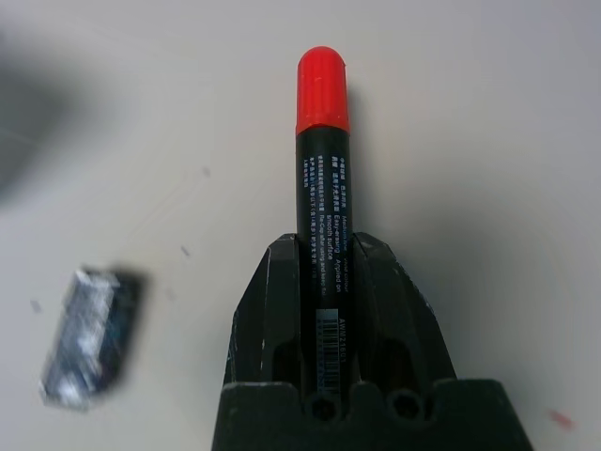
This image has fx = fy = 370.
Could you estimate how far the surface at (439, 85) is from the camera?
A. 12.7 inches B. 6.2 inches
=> B
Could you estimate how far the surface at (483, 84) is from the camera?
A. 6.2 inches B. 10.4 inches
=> A
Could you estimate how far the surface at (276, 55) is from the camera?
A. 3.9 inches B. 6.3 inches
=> B
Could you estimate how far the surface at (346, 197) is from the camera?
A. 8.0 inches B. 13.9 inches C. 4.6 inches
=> C
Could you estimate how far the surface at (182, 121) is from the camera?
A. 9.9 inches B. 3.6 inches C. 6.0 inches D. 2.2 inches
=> C
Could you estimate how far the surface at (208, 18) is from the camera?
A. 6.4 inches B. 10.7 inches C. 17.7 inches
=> A
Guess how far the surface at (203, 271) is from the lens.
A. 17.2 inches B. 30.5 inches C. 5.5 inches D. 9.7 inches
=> C
